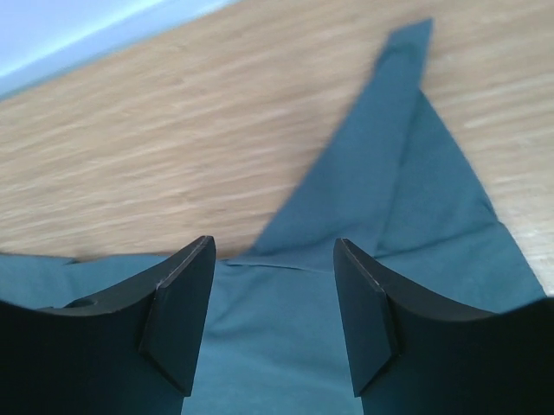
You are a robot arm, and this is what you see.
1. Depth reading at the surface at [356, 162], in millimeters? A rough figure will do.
Maybe 266mm.
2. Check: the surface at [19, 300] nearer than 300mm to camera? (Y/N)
N
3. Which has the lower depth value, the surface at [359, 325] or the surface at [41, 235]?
Should be the surface at [359, 325].
